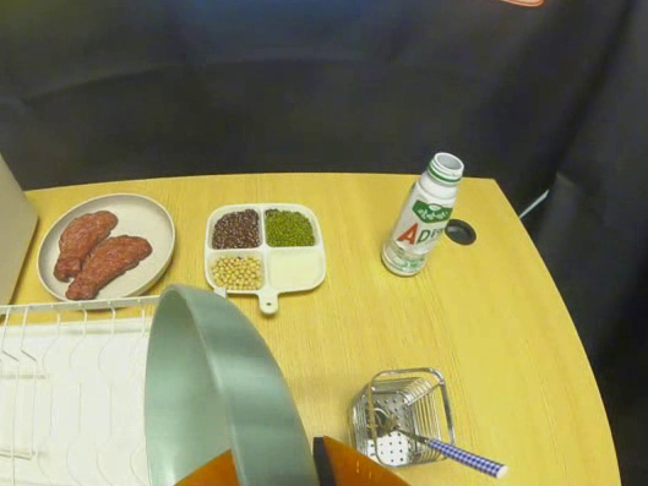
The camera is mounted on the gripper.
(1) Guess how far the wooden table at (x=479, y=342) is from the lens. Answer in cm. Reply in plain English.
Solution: From where the picture was taken, the wooden table at (x=479, y=342) is about 48.6 cm away.
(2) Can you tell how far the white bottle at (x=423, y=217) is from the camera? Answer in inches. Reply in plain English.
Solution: The estimated depth of the white bottle at (x=423, y=217) from the camera is 17.9 in.
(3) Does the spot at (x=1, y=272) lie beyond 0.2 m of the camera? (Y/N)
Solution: Y
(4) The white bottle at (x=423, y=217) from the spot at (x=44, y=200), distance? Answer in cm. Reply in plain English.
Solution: The Euclidean distance from the white bottle at (x=423, y=217) to the spot at (x=44, y=200) measures 59.6 cm.
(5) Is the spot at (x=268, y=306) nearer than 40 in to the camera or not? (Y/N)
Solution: Y
